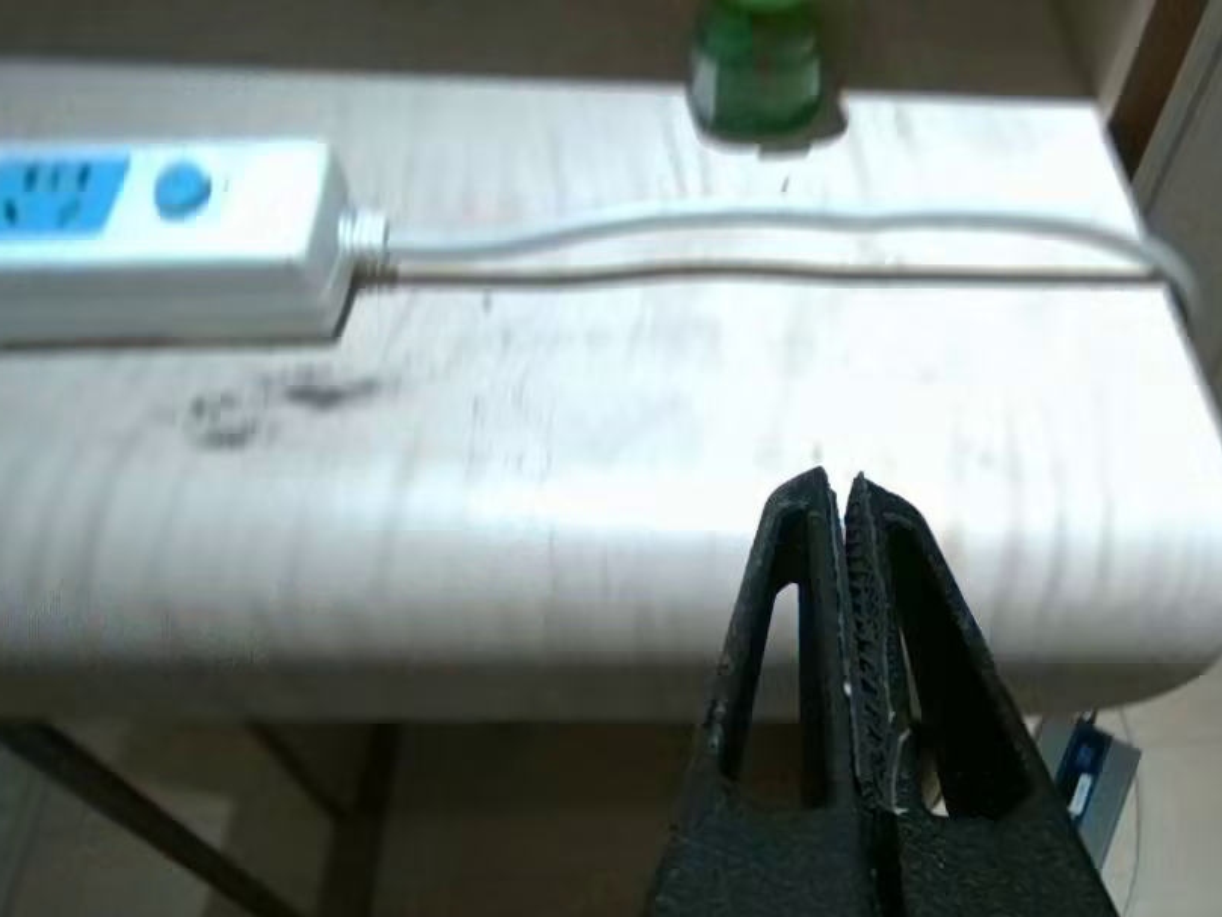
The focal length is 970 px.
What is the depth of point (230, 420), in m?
0.265
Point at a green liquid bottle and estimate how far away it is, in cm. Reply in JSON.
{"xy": [756, 49], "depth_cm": 30.6}
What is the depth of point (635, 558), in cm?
25.4
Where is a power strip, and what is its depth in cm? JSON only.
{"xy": [17, 242], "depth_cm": 24.7}
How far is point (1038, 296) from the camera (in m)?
0.300
